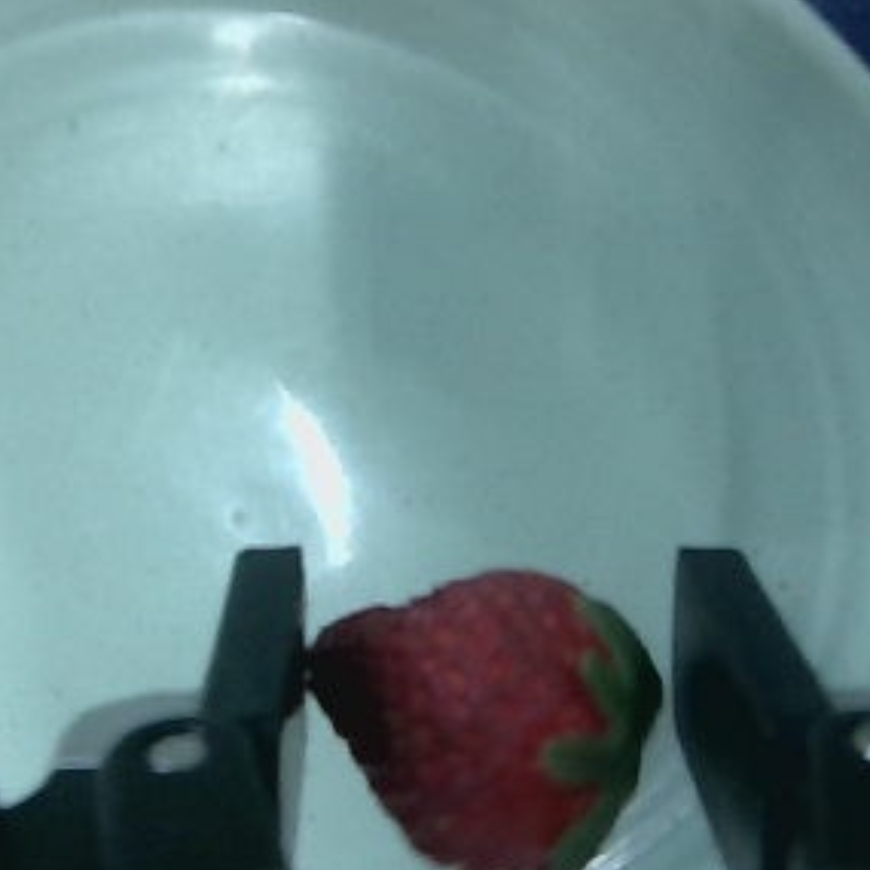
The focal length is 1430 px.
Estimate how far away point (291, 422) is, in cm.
18.6
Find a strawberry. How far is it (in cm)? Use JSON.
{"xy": [493, 703], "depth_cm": 14.0}
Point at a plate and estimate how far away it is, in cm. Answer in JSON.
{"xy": [105, 163], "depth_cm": 17.6}
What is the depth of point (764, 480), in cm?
17.6
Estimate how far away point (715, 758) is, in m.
0.132
